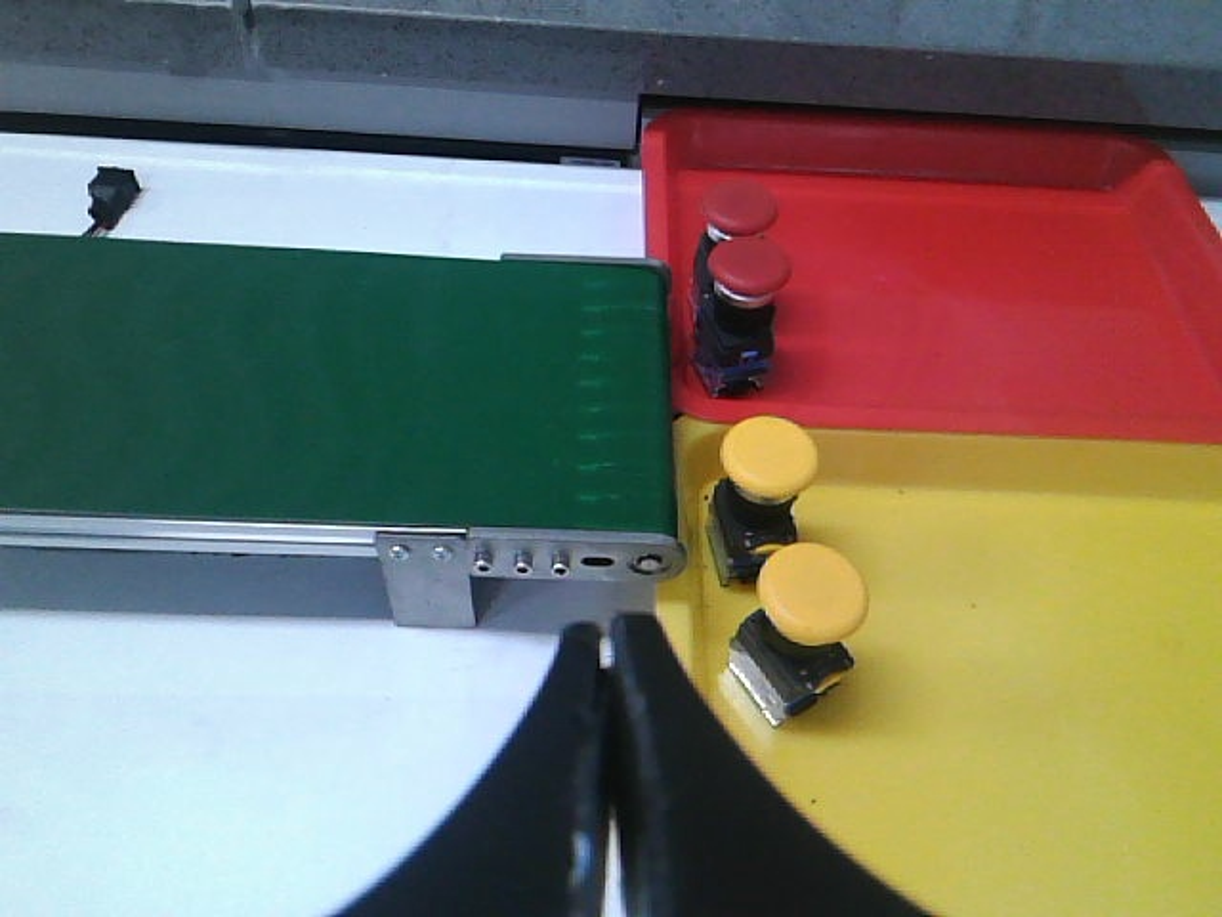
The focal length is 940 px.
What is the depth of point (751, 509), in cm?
36.7
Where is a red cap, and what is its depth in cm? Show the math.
Position in the image: (736, 205)
Edges: (701, 208), (776, 208)
Size in the image = 776 − 701 = 75 px
True size ≈ 3.5 cm
Distance = focal length × true size / size in the image = 940 × 3.5 / 75 = 43.9 cm
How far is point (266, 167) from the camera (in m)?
0.580
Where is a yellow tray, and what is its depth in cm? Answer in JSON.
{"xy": [1012, 755], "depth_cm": 36.3}
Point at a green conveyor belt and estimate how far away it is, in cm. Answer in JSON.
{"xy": [235, 383], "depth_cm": 37.8}
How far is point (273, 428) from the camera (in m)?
0.364
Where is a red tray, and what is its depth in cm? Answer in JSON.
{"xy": [999, 277], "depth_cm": 53.9}
